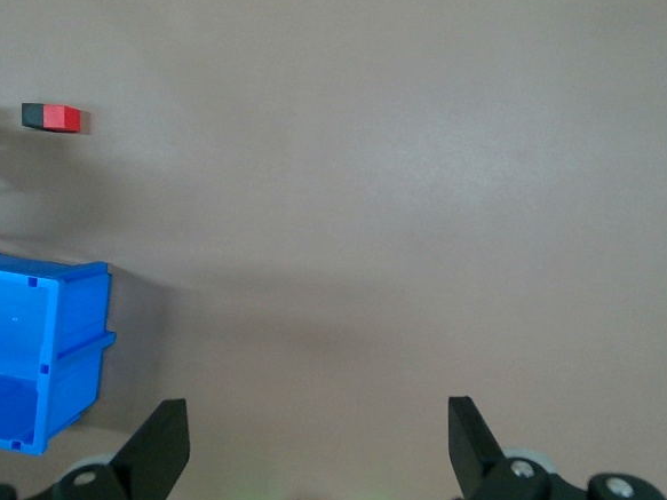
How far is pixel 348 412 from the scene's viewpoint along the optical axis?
0.715 meters

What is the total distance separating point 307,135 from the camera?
683 mm

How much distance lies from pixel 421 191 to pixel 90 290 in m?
0.526

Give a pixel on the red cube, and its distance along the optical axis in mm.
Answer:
(61, 119), 684 mm

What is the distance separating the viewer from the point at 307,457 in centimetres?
73.1

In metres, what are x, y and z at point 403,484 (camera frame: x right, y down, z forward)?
(0.113, 0.380, 0.715)

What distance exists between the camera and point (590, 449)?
674 millimetres

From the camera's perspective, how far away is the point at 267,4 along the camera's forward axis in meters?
0.672

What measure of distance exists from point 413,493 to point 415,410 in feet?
0.461

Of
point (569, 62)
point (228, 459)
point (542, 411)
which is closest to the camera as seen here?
point (569, 62)

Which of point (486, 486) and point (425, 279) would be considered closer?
point (486, 486)

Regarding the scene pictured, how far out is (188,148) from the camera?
70.8 centimetres

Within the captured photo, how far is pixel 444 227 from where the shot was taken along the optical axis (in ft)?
2.200

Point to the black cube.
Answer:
(33,114)

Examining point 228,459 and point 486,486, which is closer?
point 486,486

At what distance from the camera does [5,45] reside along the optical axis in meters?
0.729

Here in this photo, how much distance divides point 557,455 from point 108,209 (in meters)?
0.820

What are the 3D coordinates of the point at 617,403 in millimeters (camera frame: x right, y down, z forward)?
(436, 236, 663)

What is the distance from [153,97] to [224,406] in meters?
0.514
